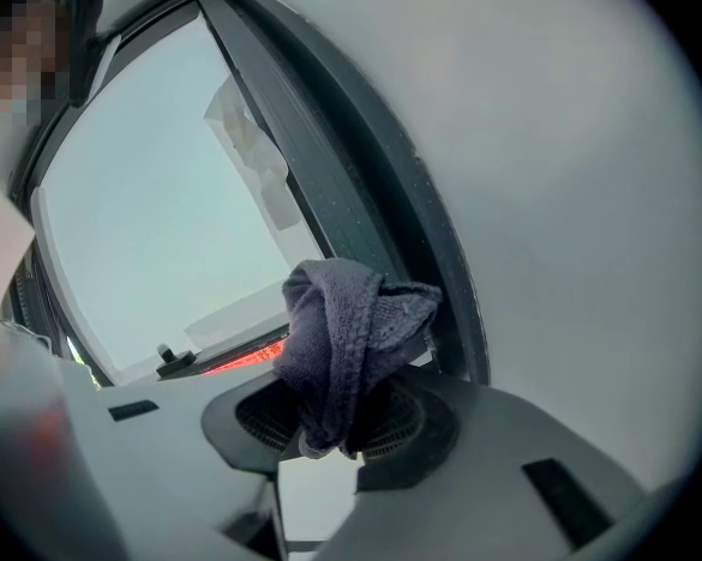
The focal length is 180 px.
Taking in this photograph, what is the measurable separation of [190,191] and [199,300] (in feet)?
0.658

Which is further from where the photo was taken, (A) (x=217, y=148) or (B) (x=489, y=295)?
(A) (x=217, y=148)

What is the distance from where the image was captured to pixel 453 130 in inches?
2.29

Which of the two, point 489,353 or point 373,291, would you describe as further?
point 489,353

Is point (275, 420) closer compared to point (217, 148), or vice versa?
point (275, 420)

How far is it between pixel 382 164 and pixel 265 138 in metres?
0.196

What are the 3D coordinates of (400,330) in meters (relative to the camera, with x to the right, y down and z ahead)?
(0.019, 0.019, 0.068)

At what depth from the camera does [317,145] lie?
0.095 meters

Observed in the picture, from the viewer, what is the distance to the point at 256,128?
0.562ft

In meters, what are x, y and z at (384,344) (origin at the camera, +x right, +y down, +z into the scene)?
(0.013, 0.025, 0.069)

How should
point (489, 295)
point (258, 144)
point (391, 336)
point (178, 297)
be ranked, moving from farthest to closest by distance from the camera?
point (178, 297) > point (258, 144) > point (489, 295) > point (391, 336)

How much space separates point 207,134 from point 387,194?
0.350m

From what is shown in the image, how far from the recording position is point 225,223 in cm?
25.2

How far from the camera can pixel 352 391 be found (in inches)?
2.78

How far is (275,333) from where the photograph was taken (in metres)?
0.276

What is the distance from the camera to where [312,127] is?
0.092 m

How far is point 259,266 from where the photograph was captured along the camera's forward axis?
0.937 feet

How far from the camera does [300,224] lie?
27.6 centimetres

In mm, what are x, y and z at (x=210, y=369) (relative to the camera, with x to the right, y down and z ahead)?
(-259, 173, 267)

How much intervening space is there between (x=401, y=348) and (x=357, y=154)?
109 millimetres

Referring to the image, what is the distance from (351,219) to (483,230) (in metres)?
0.072

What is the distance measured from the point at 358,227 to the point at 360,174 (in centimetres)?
3.4

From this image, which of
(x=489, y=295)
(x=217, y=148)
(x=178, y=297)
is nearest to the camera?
(x=489, y=295)
